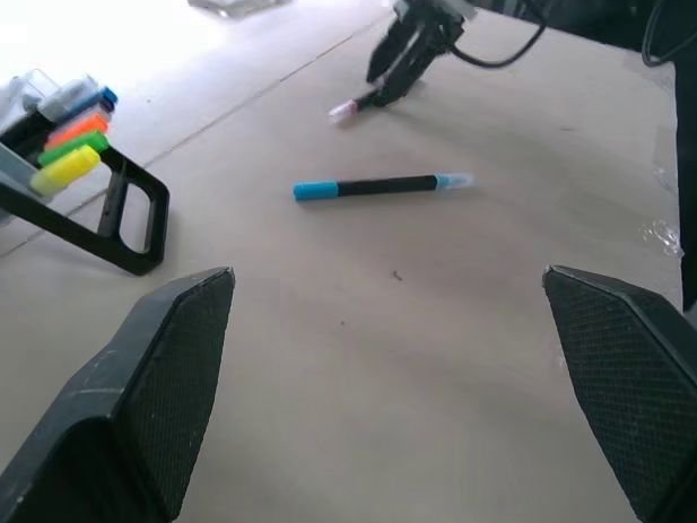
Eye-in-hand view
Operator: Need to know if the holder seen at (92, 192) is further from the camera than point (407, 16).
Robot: no
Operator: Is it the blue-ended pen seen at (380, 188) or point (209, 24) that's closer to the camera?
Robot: the blue-ended pen seen at (380, 188)
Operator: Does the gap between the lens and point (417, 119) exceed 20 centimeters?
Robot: yes
